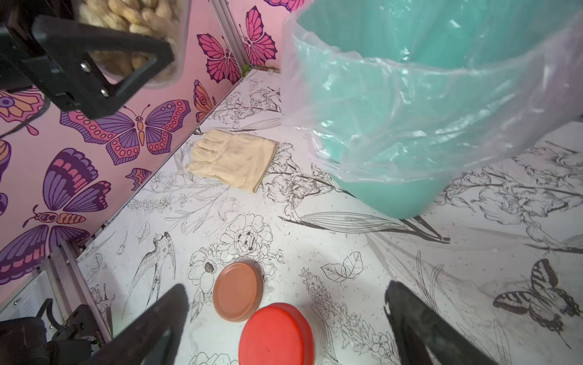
Advising a photographer using on-camera flash on two matching objects: which risks being overexposed, the pale glove or the brown lid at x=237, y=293? Answer: the brown lid
Advising a photographer using on-camera flash on two matching objects: which risks being underexposed, the brown lid or the pale glove? Answer: the pale glove
